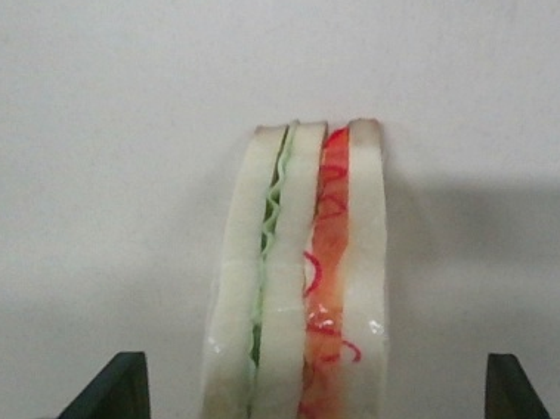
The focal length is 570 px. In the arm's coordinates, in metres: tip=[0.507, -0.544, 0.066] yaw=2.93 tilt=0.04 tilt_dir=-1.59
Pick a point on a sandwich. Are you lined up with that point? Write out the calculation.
Sandwich: at (305, 319)
Going straight down, the gripper lands at: (322, 362)
Gap right in the picture ~ -0.002 m
Gap up in the picture ~ 0.020 m
Picture right, in the arm's axes = (cos(yaw), sin(yaw)) = (cos(2.93), sin(2.93)) = (-0.978, 0.210)
Picture up, in the arm's axes = (-sin(yaw), cos(yaw)) = (-0.210, -0.978)
Move = gap right * picture right + gap up * picture up = -0.002 * (-0.978, 0.210) + 0.020 * (-0.210, -0.978) = (-0.002, -0.020) m
New position = tip + move = (0.507, -0.544) + (-0.002, -0.020) = (0.505, -0.564) m
Distance to move = sqrt((-0.002)**2 + (-0.020)**2) = 0.02010 m
Lined up (within 0.02 m)? 0.02010 >= 0.02, so no
